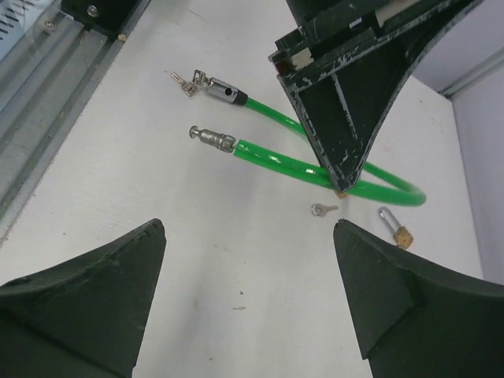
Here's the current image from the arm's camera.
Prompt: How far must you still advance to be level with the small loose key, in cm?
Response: 18.1 cm.

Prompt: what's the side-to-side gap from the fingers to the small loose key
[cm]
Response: Right: 10.1 cm.

